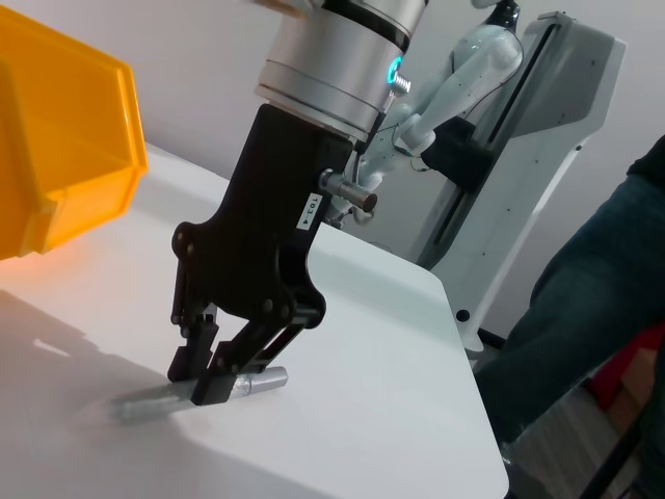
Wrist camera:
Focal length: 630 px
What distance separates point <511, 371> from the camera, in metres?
1.33 m
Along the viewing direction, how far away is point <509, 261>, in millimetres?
2001 mm
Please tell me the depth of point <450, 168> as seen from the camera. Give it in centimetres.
194 cm
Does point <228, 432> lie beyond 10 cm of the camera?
yes
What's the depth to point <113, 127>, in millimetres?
433 mm
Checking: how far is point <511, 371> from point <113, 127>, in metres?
1.09 m
